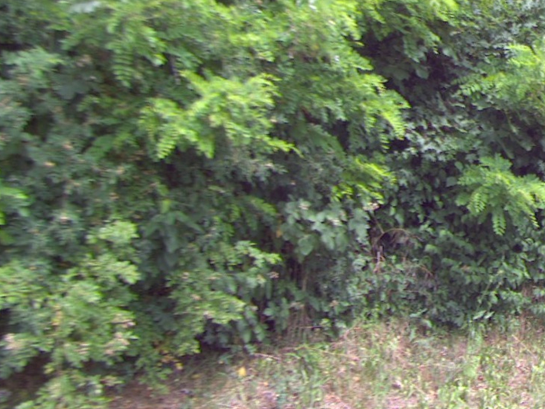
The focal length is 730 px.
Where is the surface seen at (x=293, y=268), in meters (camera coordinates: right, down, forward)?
(0.14, 0.39, 4.78)

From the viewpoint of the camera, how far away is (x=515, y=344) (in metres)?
4.92

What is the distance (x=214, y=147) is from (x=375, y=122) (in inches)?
55.0

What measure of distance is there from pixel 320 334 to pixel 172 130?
1.87 meters

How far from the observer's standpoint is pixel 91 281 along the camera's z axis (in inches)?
136

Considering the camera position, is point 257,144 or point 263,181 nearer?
point 257,144

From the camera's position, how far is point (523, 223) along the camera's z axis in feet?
16.6

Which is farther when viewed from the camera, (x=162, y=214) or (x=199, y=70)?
(x=199, y=70)

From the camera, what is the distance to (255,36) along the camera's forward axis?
3.56 meters

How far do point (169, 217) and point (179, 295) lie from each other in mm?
389

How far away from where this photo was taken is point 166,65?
3.93 metres

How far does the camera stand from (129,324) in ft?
12.4

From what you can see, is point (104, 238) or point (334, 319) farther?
point (334, 319)

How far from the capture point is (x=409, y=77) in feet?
19.3

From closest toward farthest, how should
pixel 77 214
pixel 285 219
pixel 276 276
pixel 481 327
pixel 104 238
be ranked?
pixel 104 238 < pixel 77 214 < pixel 285 219 < pixel 276 276 < pixel 481 327

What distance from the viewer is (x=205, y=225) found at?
12.9ft

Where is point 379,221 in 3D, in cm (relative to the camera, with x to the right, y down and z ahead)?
(74, 11, 506)

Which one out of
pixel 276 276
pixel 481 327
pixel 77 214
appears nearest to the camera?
pixel 77 214

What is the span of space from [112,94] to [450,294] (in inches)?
102

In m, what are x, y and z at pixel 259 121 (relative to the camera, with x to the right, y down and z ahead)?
(-0.05, -0.35, 3.30)

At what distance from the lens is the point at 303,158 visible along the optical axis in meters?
4.38

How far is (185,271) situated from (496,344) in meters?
2.27

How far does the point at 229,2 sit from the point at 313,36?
426mm
